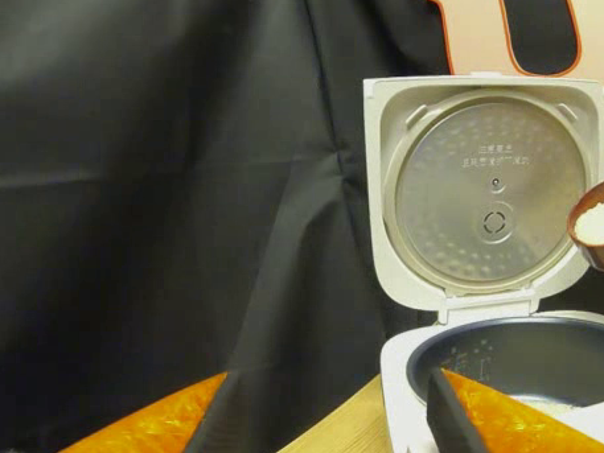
So how far is the point at (481, 437) from the open pot at (538, 362)? (Unit: centimetres) Roughly is fine. Number only.
33
So how far is the point at (222, 361) from the point at (225, 243)? (Unit: centimetres) Roughly is fine. Number only.
22
So how far is the point at (8, 247) from the point at (517, 301)? (Unit: centimetres) Roughly is fine. Number only.
60
